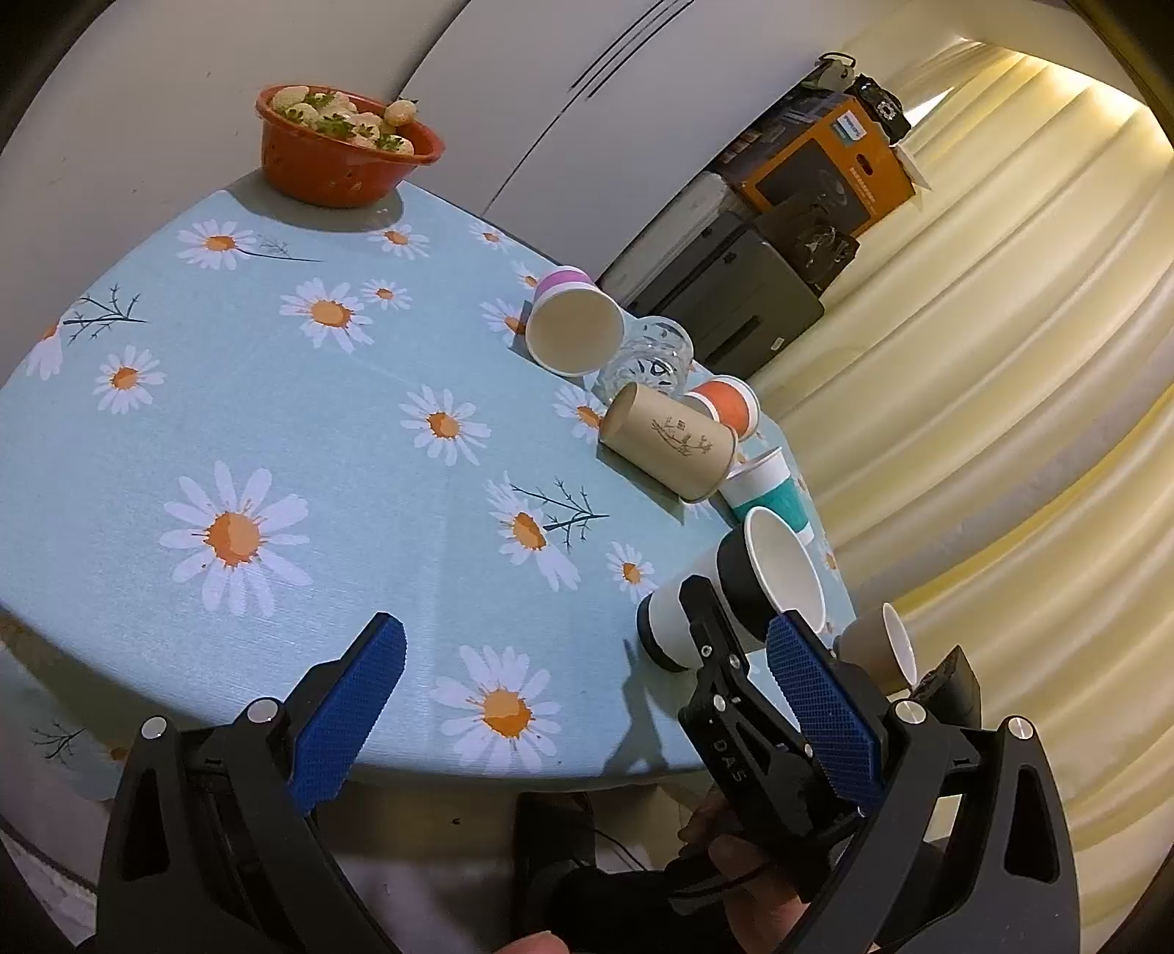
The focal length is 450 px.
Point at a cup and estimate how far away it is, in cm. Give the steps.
Position in the image: (650, 428)
Edges: (650, 474), (685, 407)
Apparent size = √((685 − 650)² + (474 − 407)²) = 76 px
Real size ≈ 5.6 cm
Depth = focal length × real size ÷ apparent size = 450 × 5.6 ÷ 76 = 33.2 cm
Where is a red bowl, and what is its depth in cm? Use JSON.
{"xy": [312, 166], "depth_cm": 22.2}
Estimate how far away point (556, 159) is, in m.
1.214
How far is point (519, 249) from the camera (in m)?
0.449
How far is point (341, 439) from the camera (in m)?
0.194
